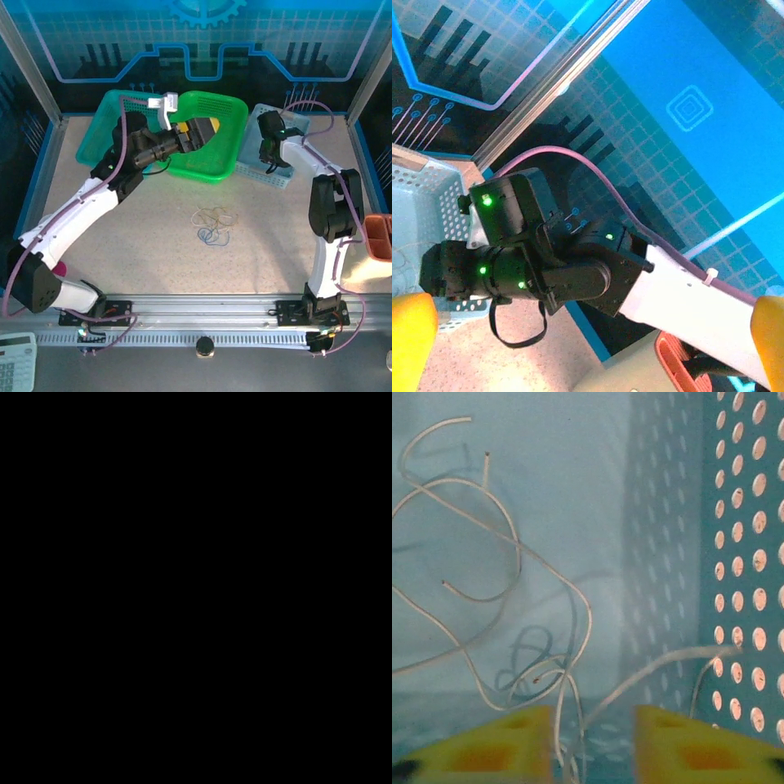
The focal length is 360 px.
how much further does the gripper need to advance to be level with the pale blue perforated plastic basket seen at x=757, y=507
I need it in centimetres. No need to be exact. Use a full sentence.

For the fingertips to be even with the pale blue perforated plastic basket seen at x=757, y=507, the arm must advance 7 cm.

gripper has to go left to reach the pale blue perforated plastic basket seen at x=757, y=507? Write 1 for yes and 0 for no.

0

